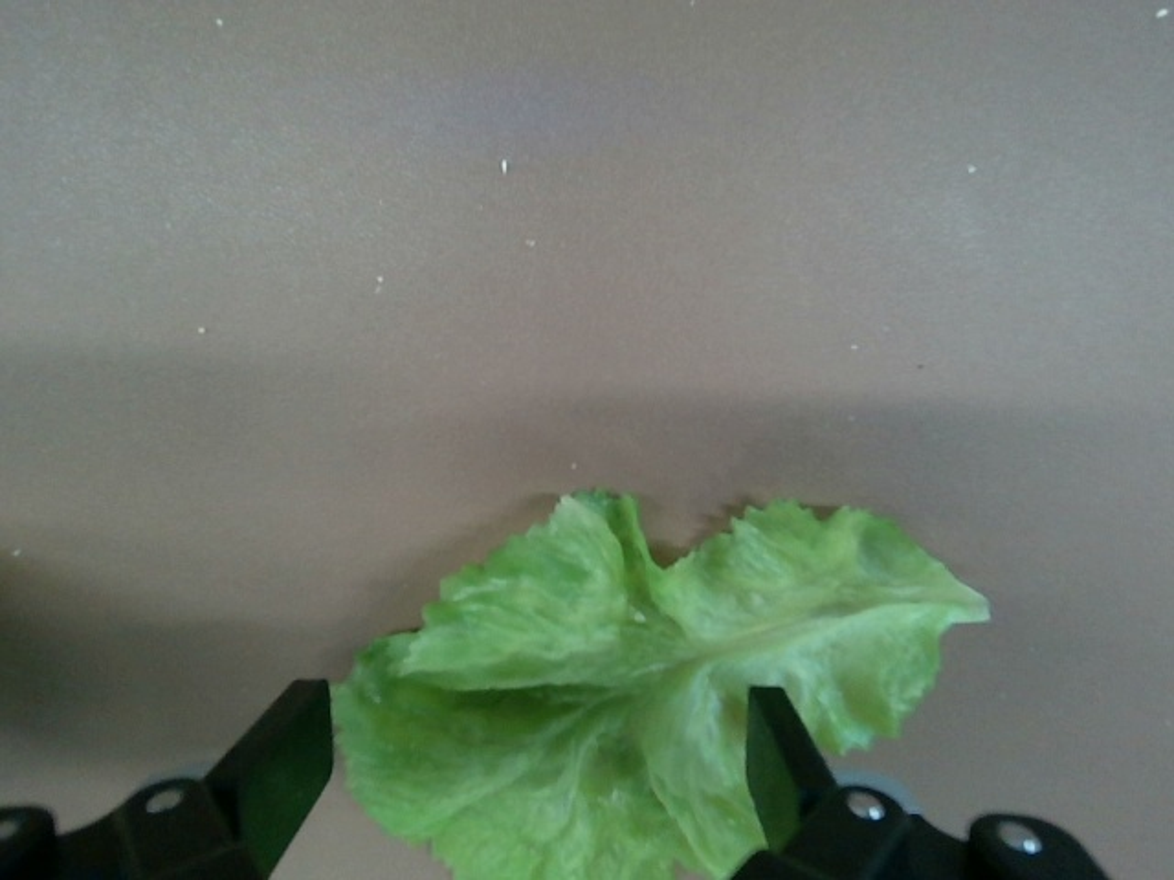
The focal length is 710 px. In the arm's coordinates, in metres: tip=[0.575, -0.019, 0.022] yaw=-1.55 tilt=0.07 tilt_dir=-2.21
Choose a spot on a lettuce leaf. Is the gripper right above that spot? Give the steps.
Lettuce leaf: pixel (642, 725)
Spot straight below the gripper: (545, 679)
Offset right in the image ≈ 0.025 m
Offset up in the image ≈ -0.017 m
Image right, in the arm's axes = (cos(yaw), sin(yaw)) = (cos(-1.55), sin(-1.55)) = (0.021, -1.000)
Image up, in the arm's axes = (-sin(yaw), cos(yaw)) = (1.000, 0.021)
Move = offset right × image right + offset up × image up = 0.025 × (0.021, -1.000) + (-0.017) × (1.000, 0.021) = (-0.016, -0.025) m
Goal = tip + move = (0.575, -0.019) + (-0.016, -0.025) = (0.559, -0.044) m
Distance to move = √((-0.016)² + (-0.025)²) = 0.030 m
Lined up (within 0.02 m)? 0.030 ≥ 0.02, so no
